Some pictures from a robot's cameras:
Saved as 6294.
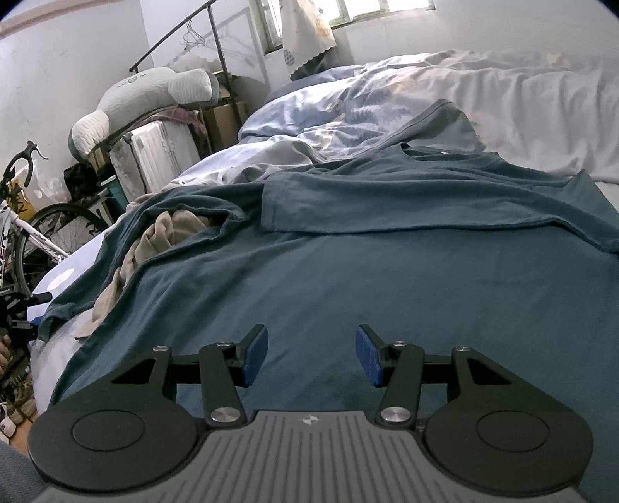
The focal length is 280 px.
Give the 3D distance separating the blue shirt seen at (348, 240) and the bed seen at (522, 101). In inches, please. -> 24.2
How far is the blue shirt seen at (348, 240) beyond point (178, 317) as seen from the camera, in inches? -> 2.5
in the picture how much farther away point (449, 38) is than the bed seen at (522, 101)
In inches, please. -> 13.2
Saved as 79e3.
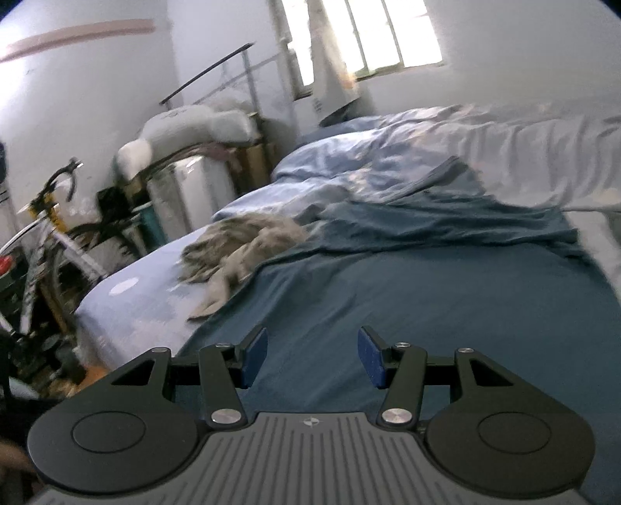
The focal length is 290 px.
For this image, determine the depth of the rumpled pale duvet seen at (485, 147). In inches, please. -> 29.3
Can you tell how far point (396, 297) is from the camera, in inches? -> 13.9
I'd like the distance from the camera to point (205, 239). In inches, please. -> 23.1
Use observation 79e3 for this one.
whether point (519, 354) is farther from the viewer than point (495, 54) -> no
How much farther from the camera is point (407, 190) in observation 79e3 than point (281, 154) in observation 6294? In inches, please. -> 4.8
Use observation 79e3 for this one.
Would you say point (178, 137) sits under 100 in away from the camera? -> yes
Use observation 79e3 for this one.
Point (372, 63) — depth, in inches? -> 51.7
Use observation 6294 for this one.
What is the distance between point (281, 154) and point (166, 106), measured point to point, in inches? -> 36.4
